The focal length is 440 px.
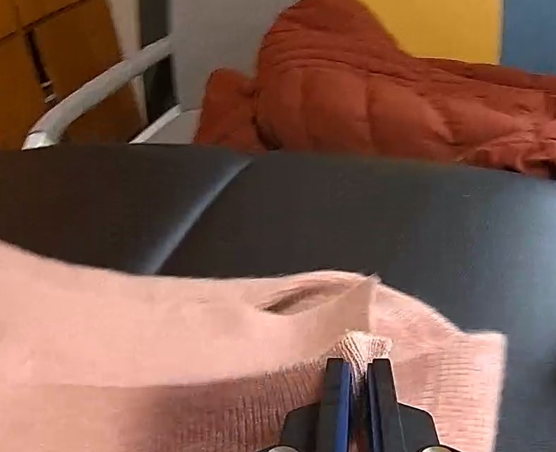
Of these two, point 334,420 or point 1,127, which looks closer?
point 334,420

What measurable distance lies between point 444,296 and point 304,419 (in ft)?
0.58

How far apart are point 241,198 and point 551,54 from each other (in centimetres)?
64.0

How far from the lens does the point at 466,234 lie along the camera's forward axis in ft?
0.92

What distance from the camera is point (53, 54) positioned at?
1.19 m

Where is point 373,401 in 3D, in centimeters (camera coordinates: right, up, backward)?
(2.2, -4.3, -9.8)

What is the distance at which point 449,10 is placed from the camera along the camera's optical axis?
683 millimetres

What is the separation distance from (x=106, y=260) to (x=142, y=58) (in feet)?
2.46

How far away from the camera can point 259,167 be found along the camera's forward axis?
39.7cm

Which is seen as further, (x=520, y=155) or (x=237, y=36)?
(x=237, y=36)

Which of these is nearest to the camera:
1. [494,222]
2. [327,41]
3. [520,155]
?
[494,222]

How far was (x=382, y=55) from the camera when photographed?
0.61 metres

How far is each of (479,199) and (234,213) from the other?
192 mm

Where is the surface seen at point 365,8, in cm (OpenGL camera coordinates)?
(13.3, 36.6, -65.5)

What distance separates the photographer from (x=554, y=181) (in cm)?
30.5

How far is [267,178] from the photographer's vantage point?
380 millimetres

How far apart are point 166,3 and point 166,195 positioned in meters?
0.88

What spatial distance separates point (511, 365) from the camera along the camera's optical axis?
0.645 feet

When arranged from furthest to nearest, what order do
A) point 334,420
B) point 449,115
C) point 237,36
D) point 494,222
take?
point 237,36 > point 449,115 > point 494,222 > point 334,420

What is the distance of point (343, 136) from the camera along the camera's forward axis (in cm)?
51.1

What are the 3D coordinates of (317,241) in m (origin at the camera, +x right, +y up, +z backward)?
(0.028, -0.011, -0.304)

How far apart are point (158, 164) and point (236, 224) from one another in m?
0.15
